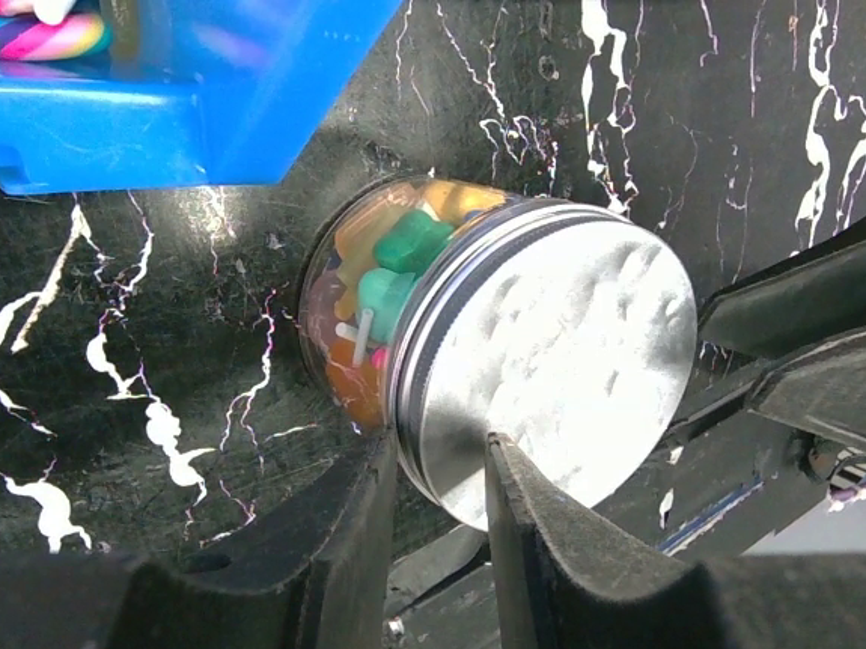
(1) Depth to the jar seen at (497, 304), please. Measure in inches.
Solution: 5.4 in
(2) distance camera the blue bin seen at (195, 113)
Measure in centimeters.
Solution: 10.1 cm
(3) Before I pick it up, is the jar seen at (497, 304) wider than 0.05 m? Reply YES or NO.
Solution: YES
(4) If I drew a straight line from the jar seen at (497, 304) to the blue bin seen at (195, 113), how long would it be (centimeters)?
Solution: 6.6 cm
